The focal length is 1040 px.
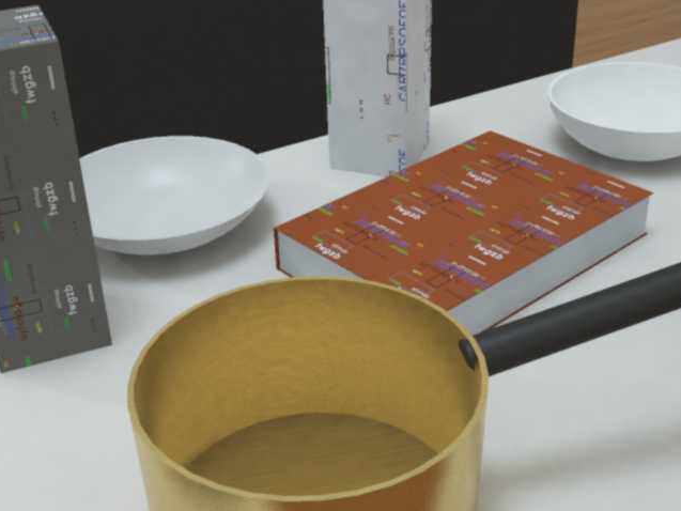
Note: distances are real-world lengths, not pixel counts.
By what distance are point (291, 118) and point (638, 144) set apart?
1.770 feet

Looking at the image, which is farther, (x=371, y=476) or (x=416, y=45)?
(x=416, y=45)

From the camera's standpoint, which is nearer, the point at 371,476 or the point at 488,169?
the point at 371,476

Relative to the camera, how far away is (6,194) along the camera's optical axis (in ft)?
1.960

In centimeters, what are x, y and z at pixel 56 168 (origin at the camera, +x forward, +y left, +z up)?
(60.2, 16.6, 5.1)

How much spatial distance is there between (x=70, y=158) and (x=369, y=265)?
205 mm

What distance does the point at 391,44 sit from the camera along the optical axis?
0.809 meters

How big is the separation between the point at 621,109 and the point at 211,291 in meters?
0.439

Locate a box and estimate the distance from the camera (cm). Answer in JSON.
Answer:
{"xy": [17, 182], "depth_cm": 59.7}

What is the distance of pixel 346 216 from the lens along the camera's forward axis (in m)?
0.742

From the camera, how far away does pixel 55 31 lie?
107.7cm

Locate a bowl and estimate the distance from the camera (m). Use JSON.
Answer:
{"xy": [170, 192], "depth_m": 0.848}

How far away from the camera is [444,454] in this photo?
44.0cm

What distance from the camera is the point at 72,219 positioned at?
24.46 inches

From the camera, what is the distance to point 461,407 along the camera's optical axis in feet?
1.753

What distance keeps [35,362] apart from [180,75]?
582 mm

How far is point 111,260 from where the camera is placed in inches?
30.24

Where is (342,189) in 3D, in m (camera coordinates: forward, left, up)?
(0.853, -0.002, 0.054)

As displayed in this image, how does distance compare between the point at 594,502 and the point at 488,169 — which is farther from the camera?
the point at 488,169

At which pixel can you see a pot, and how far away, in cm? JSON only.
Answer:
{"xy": [357, 388], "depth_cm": 59.3}
